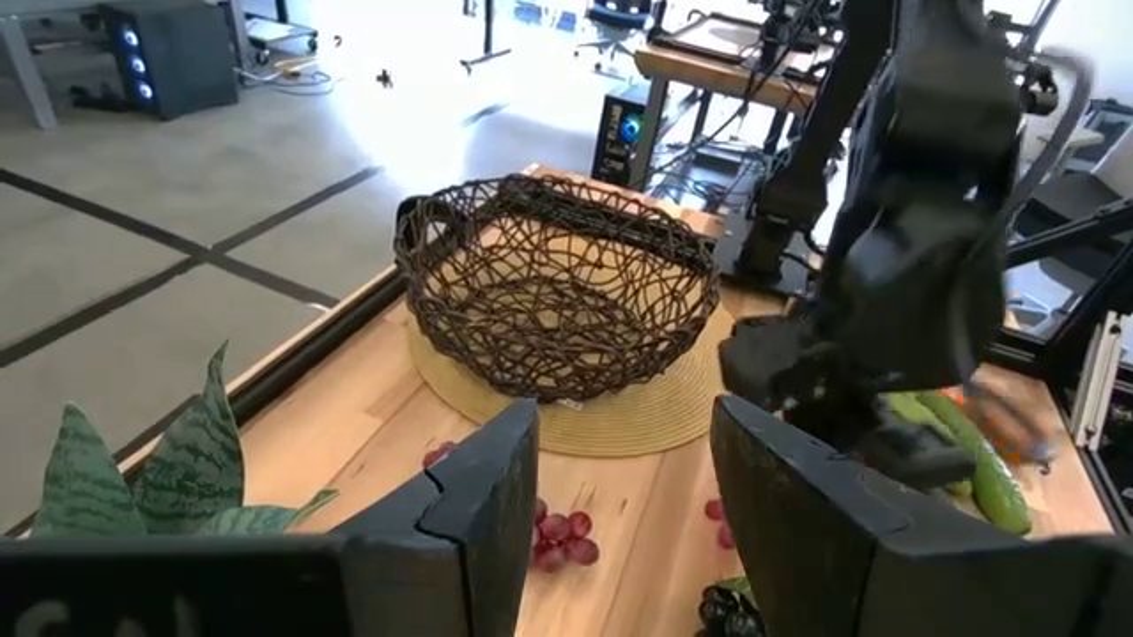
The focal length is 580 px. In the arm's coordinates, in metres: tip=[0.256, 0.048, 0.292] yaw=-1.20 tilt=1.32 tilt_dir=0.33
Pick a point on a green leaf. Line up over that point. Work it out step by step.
Green leaf: pixel (89, 506)
Spot straight below the gripper: below the picture
Offset right in the picture ~ -0.160 m
Offset up in the picture ~ 0.045 m
Picture right, in the arm's axes = (cos(yaw), sin(yaw)) = (cos(-1.20), sin(-1.20)) = (0.362, -0.932)
Picture up, in the arm's axes = (-sin(yaw), cos(yaw)) = (0.932, 0.362)
Move = offset right * picture right + offset up * picture up = -0.160 * (0.362, -0.932) + 0.045 * (0.932, 0.362) = (-0.016, 0.165) m
New position = tip + move = (0.256, 0.048) + (-0.016, 0.165) = (0.240, 0.213) m
Distance to move = sqrt((-0.016)**2 + 0.165**2) = 0.166 m
Lined up already (within 0.02 m)? 0.166 >= 0.02, so no
